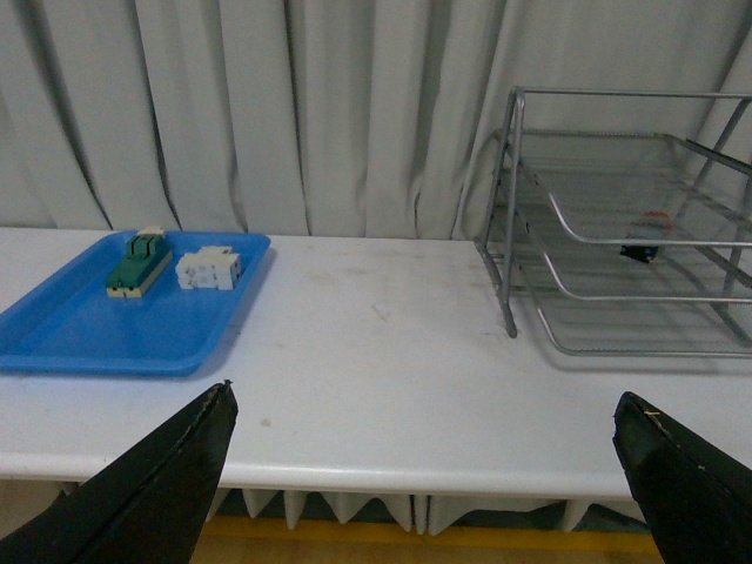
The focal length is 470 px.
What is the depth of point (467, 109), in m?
0.64
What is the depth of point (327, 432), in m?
0.43
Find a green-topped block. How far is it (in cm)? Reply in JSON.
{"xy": [139, 264], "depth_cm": 63.9}
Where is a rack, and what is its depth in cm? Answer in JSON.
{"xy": [514, 212], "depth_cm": 55.2}
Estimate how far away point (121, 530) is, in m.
0.06
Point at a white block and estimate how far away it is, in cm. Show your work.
Position in the image: (209, 268)
Edge pixels: (176, 267), (240, 268)
Span in the image = sqrt((240 - 176)^2 + (268 - 267)^2) = 64 px
True span: about 8.3 cm
Distance = focal length * true span / span in the image = 470 * 8.3 / 64 = 61.0 cm
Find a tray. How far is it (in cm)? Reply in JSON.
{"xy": [118, 323], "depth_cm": 57.3}
